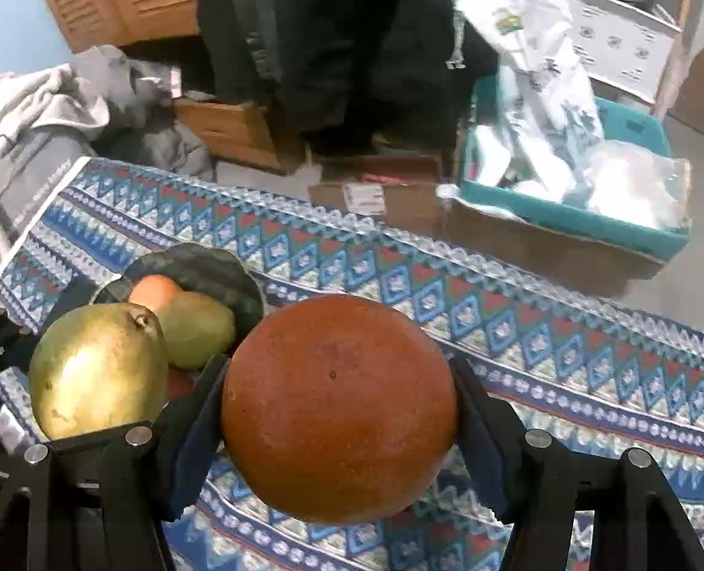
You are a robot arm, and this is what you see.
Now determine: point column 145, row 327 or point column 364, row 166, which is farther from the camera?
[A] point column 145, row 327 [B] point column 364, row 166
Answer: [B]
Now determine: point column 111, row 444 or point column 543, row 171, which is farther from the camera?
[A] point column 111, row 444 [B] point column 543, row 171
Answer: [B]
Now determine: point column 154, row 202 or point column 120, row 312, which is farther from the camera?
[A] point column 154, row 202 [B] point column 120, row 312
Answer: [A]
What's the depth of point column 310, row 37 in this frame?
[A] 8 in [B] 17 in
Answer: [B]
